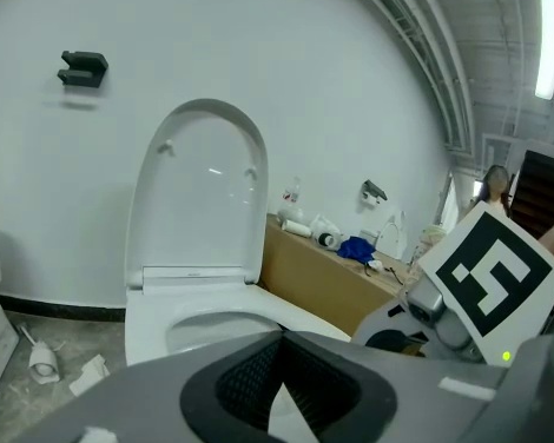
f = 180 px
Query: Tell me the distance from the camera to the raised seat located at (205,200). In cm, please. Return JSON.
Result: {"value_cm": 48.4}
